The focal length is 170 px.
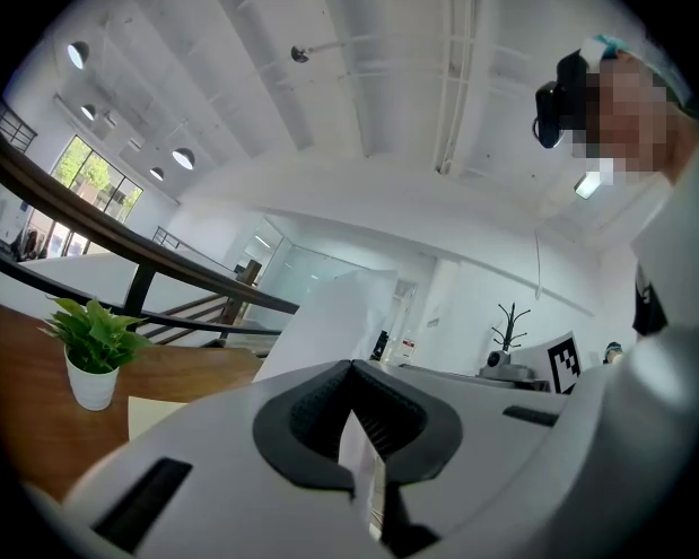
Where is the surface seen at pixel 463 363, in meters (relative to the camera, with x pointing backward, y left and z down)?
(-1.381, -1.110, 0.818)

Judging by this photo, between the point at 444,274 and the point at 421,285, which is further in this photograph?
the point at 421,285

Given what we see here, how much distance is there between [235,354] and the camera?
63.2 cm

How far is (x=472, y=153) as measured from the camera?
1617mm

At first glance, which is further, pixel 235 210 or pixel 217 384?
pixel 235 210

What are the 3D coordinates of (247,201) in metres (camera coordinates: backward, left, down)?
(-2.785, 1.922, -1.475)

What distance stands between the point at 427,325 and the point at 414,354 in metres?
0.500

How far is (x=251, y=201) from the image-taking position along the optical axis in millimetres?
2756

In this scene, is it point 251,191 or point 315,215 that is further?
point 251,191

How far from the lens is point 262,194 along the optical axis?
274.0cm

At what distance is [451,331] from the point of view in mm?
1530

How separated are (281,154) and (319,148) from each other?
2.986ft

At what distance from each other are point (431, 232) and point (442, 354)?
133.0 cm

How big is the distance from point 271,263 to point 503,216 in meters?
4.635

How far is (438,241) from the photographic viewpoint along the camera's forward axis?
1.761 m

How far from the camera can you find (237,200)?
2.885 m

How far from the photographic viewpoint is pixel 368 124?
206.2 cm

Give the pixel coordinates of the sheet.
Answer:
(316, 332)
